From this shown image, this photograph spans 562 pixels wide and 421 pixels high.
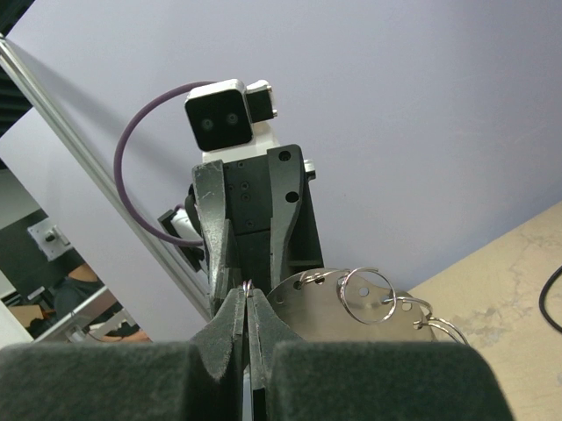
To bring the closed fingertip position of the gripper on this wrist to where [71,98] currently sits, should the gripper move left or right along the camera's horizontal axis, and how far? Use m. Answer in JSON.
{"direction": "left", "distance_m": 0.437}

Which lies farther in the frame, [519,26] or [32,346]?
[519,26]

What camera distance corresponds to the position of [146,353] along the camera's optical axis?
0.108ft

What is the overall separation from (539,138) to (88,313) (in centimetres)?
120.8

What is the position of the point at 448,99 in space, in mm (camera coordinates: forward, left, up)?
(691, -291, 194)

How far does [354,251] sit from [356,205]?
92 millimetres

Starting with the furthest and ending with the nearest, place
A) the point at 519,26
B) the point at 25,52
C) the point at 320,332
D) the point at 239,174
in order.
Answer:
the point at 25,52, the point at 519,26, the point at 239,174, the point at 320,332

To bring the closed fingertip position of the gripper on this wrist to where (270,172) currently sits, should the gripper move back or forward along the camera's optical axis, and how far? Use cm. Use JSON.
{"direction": "forward", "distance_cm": 8.8}

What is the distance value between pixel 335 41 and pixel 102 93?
1.579ft

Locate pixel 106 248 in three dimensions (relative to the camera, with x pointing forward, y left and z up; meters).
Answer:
(1.037, 0.492, -0.108)

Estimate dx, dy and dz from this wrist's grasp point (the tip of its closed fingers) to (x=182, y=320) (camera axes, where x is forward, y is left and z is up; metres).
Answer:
(0.892, 0.263, -0.279)

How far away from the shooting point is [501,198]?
71.4 cm

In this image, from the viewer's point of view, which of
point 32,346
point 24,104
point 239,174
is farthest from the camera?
point 24,104

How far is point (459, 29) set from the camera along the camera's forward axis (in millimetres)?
666

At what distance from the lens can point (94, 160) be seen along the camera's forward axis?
0.79 metres

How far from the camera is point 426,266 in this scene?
0.75 m

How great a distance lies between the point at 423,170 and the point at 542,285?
0.27m

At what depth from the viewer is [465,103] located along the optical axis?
0.69m

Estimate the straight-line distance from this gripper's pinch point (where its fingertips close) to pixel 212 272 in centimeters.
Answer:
4.3

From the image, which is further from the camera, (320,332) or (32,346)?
(320,332)

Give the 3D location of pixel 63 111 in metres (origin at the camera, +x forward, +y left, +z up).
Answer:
(0.797, 0.475, 0.216)

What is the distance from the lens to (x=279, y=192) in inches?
8.86

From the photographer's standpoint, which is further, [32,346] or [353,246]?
[353,246]

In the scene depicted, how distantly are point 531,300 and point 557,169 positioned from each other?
0.963 feet

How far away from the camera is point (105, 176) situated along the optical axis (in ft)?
2.60

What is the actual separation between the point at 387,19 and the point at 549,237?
0.44 metres

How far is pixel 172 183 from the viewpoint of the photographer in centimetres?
79.8
